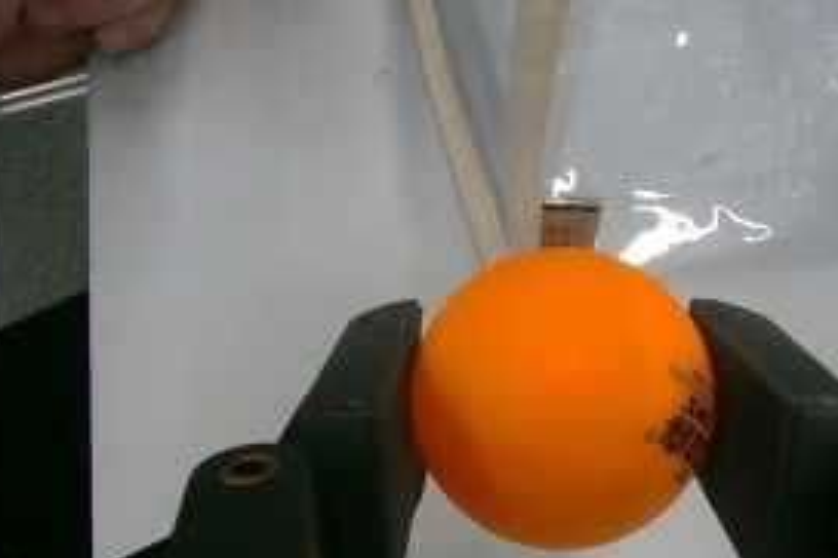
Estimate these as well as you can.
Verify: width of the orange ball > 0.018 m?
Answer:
Yes
